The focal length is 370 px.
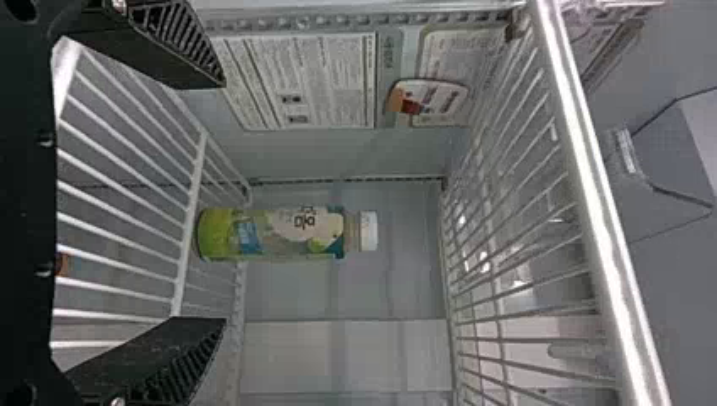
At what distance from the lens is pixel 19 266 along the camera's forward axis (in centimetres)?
7.1

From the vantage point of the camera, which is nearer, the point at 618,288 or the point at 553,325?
the point at 618,288

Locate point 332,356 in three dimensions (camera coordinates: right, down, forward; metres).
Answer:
(-0.040, 0.195, 0.462)

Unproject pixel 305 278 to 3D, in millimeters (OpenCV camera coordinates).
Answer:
(-82, 107, 511)

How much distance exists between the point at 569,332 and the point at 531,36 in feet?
1.25

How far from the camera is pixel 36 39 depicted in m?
0.07

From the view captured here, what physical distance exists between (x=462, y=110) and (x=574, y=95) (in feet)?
0.59

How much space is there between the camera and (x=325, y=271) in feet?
1.69

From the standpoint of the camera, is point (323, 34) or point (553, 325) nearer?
point (323, 34)

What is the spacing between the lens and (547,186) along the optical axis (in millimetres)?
233

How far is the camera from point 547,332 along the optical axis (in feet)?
1.50

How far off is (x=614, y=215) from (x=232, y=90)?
0.31 meters

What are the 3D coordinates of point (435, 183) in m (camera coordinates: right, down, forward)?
(0.101, -0.025, 0.523)

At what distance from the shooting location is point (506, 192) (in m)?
0.29

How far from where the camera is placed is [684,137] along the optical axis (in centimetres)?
34.7

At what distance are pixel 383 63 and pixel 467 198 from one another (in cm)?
17.2

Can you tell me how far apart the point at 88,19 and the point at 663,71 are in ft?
1.33

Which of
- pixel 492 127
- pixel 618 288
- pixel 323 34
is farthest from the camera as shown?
pixel 492 127

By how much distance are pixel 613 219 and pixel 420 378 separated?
0.36 m

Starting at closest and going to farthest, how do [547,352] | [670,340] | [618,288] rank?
[618,288] → [670,340] → [547,352]

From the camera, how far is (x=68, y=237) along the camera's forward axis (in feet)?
1.69

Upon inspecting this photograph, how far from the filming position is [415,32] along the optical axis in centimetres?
27.4
